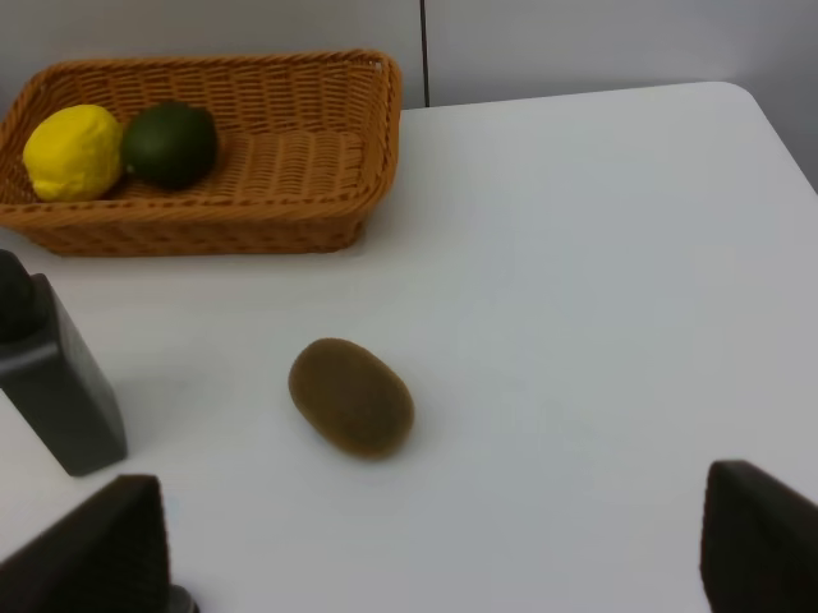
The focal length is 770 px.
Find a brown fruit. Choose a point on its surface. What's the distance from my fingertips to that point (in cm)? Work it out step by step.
Where the fingertips would meet: at (436, 509), depth ~ 12.0 cm
Brown fruit: at (352, 396), depth ~ 42.6 cm
Forward = object depth - fingertip depth = 42.6 - 12.0 = 30.6 cm
Right of the fingertips ~ -3.5 cm
Down from the fingertips ~ 1.6 cm
Total distance = sqrt(forward**2 + right**2 + down**2) = sqrt(30.6**2 + (-3.5)**2 + 1.6**2) = 30.8 cm
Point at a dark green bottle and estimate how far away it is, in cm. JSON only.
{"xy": [51, 378], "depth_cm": 38.2}
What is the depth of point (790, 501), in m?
0.10
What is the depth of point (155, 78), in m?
0.64
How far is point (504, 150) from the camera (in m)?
0.64
